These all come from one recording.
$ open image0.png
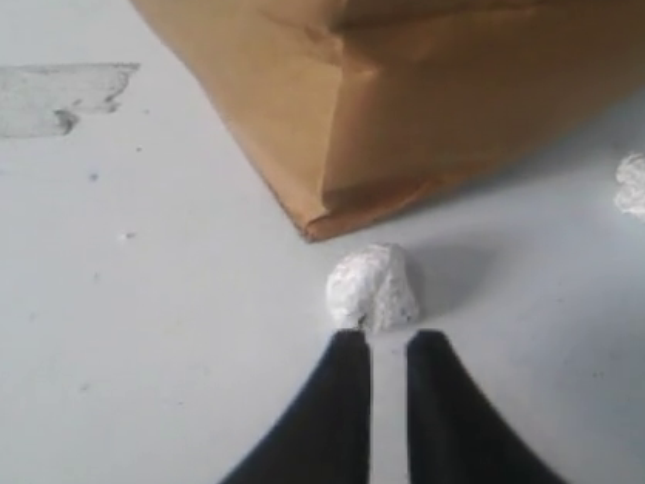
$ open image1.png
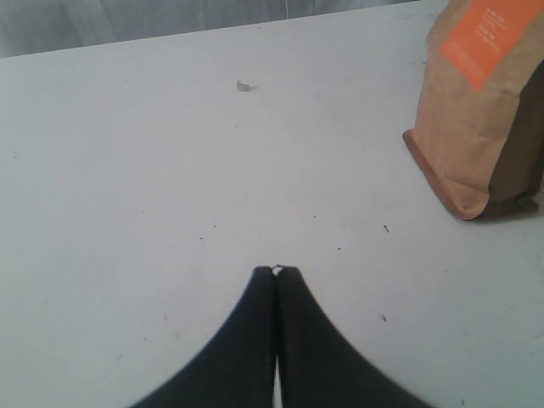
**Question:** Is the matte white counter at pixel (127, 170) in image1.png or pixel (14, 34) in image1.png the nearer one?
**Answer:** matte white counter at pixel (127, 170) in image1.png

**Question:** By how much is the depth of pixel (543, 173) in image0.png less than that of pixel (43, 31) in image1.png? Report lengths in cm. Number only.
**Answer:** 52.2

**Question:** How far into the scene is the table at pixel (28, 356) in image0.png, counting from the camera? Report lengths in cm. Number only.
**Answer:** 14.9

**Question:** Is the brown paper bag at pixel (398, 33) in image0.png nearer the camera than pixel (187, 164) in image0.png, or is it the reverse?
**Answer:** brown paper bag at pixel (398, 33) in image0.png

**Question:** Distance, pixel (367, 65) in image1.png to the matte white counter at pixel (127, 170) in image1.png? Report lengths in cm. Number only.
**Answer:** 31.8

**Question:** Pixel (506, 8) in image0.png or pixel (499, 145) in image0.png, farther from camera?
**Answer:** pixel (499, 145) in image0.png

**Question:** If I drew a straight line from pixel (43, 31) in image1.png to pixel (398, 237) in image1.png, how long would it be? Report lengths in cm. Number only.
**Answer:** 67.8

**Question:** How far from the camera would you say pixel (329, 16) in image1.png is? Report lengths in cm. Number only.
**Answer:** 67.1

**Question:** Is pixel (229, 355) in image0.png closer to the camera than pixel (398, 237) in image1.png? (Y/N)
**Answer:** Y

